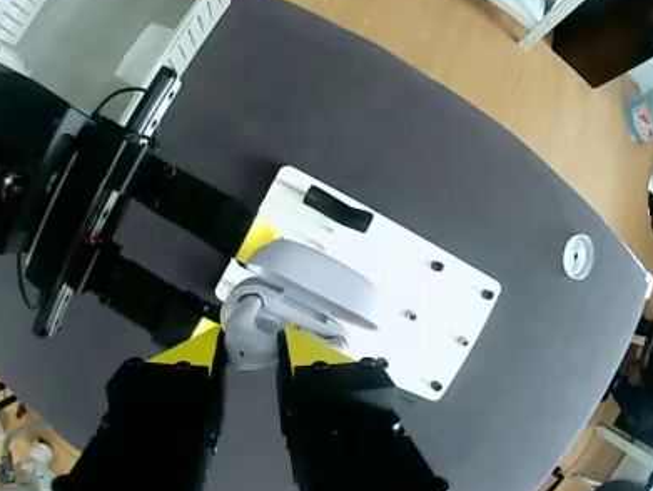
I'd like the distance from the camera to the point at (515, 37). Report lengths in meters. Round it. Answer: 1.18 m
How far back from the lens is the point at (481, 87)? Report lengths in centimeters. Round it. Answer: 116 cm
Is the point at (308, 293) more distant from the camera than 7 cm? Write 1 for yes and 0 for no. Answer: 1
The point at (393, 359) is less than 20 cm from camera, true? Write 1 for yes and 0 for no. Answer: 0
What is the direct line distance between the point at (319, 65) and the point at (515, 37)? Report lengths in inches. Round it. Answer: 54 in
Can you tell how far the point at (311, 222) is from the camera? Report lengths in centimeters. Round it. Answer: 36 cm
